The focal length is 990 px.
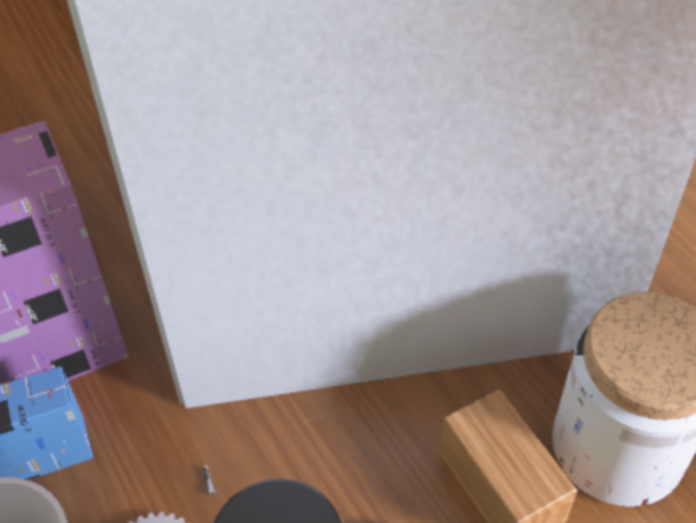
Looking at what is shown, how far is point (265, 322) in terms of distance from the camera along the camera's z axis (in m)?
0.572

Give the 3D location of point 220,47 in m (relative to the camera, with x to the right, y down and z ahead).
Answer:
(-0.053, -0.090, 0.414)

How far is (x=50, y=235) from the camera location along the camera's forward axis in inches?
21.36

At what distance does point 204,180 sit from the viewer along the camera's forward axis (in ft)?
1.556

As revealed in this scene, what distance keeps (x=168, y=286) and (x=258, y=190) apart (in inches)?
3.34

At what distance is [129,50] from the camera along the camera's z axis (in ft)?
1.339

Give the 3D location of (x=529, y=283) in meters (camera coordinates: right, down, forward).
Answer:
(0.107, 0.013, 0.583)

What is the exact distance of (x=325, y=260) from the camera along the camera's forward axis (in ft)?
1.759

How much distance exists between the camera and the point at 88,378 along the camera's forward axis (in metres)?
0.643

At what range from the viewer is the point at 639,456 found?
53.1cm

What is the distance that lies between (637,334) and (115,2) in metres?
0.312

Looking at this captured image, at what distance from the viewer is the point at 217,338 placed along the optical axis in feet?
1.890

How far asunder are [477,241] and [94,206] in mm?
323
